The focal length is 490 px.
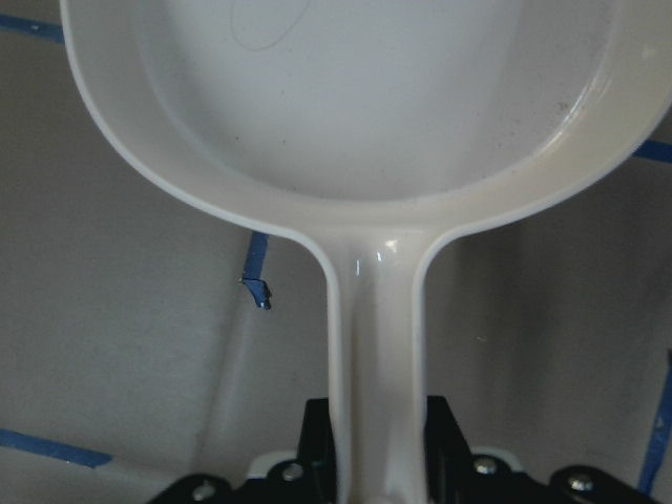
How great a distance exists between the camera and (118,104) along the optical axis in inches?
6.80

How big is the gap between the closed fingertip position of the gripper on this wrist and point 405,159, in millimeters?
103

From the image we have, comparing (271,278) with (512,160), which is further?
(271,278)

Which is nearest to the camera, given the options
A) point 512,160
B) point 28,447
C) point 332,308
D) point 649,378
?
point 332,308

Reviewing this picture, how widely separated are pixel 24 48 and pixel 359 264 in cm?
26.1

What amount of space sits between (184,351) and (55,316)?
0.263 ft

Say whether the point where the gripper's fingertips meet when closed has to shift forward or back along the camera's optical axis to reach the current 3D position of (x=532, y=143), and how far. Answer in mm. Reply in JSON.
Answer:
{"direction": "forward", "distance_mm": 26}

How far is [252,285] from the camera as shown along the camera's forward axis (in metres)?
0.279

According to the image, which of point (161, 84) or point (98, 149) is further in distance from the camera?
point (98, 149)

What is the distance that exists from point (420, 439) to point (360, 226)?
0.069m

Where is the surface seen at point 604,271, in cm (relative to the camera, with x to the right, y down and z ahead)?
(14.6, 1.1, 26.8)

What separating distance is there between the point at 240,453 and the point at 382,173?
18.6 centimetres

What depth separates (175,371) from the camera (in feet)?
0.929

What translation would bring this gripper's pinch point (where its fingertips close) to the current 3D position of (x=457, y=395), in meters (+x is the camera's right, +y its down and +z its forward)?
(0.055, 0.023, 0.114)

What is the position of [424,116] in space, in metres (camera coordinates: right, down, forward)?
(0.035, -0.055, 0.199)

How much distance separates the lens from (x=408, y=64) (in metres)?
0.201

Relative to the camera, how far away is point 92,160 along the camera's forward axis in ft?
0.929

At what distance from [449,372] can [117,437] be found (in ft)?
0.646

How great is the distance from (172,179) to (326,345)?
0.144 meters

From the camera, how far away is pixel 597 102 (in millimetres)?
178

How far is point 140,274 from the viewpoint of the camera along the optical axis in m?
0.283

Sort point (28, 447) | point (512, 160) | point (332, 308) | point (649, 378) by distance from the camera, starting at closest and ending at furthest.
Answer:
point (332, 308) → point (512, 160) → point (649, 378) → point (28, 447)

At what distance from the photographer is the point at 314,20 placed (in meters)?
0.202

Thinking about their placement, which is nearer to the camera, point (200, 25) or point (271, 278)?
point (200, 25)

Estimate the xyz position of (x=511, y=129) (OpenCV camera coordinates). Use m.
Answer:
(0.067, -0.047, 0.189)

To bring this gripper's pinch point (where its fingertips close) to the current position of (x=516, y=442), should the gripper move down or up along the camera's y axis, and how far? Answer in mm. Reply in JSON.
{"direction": "down", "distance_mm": 49}

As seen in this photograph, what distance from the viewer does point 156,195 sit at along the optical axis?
0.927 ft
